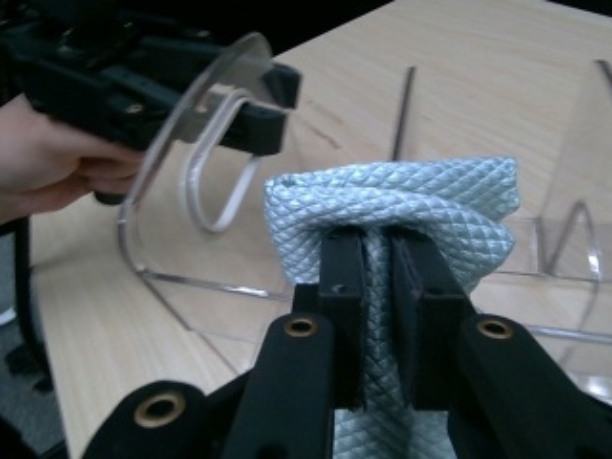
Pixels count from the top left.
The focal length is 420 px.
Say the depth of the spot at pixel (176, 94).
(A) 7.8 inches
(B) 14.2 inches
(A)
What's the as-the-crow-flies distance from the spot at pixel (591, 50) to the spot at pixel (217, 52)?
(A) 14.9 inches
(B) 8.3 inches
(A)
From where the camera is, is the spot at pixel (331, 324) the more distant one compared to the spot at pixel (217, 52)?
(A) Yes
(B) No
(B)
